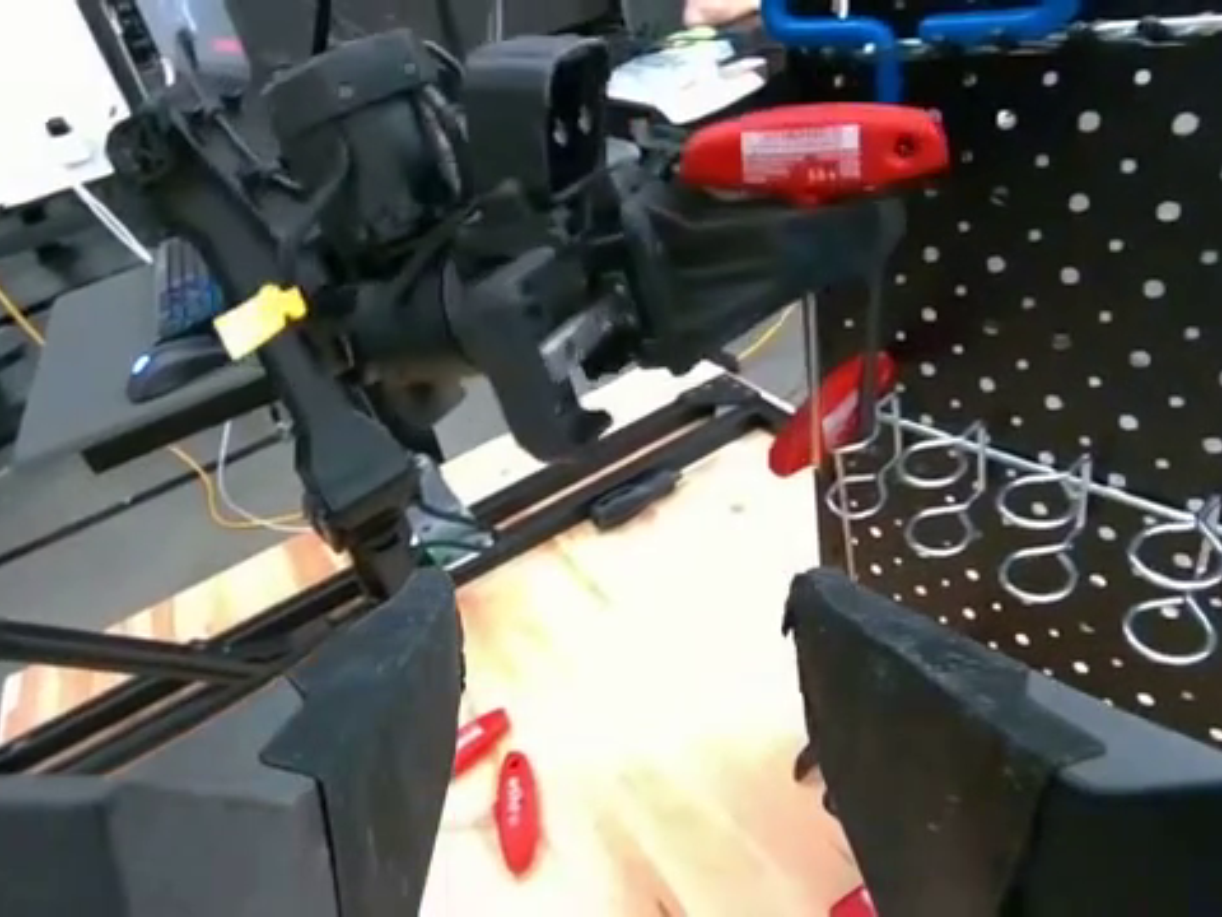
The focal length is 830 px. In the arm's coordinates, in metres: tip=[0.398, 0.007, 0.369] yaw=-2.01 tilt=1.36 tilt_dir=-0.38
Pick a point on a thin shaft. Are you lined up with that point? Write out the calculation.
Thin shaft: at (813, 345)
Spot straight below the gripper: below the picture
Offset right in the picture ≈ 0.083 m
Offset up in the picture ≈ 0.268 m
Picture right, in the arm's axes = (cos(yaw), sin(yaw)) = (cos(-2.01), sin(-2.01)) = (-0.425, -0.905)
Picture up, in the arm's axes = (-sin(yaw), cos(yaw)) = (0.905, -0.425)
Move = offset right × picture right + offset up × picture up = 0.083 × (-0.425, -0.905) + 0.268 × (0.905, -0.425) = (0.207, -0.189) m
Goal = tip + move = (0.398, 0.007) + (0.207, -0.189) = (0.605, -0.182) m
Distance to move = √(0.207² + (-0.189)²) = 0.280 m
Lined up (within 0.02 m)? 0.280 ≥ 0.02, so no
